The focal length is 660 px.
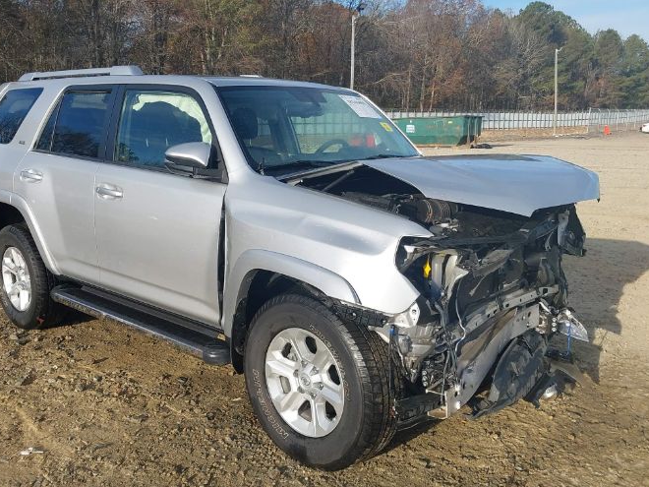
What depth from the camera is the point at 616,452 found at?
3.70 m

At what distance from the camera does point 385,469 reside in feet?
11.3

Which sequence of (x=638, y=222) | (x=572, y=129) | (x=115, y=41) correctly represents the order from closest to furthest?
(x=638, y=222)
(x=115, y=41)
(x=572, y=129)

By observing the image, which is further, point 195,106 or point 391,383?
point 195,106

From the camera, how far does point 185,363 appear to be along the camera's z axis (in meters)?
4.83

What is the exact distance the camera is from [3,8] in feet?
142

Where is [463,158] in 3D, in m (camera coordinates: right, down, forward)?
(0.90, -0.55, 4.34)

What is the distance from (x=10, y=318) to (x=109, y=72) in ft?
7.52

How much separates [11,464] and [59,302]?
5.88 ft

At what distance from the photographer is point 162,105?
14.2ft

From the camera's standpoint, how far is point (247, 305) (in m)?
3.74

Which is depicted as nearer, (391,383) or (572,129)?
(391,383)

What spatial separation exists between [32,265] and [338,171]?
276 cm

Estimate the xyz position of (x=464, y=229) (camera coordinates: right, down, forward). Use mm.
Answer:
(757, -74, 3619)

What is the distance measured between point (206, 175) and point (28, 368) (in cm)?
214

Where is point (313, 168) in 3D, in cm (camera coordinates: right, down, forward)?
(-7, -45, 401)

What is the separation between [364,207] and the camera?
328 cm

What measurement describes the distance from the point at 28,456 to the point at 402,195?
2.51m

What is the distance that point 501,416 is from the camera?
13.5ft

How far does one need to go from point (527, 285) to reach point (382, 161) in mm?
1131

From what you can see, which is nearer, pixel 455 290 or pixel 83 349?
pixel 455 290

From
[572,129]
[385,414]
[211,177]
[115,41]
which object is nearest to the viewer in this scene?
[385,414]

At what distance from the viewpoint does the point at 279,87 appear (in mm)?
4551
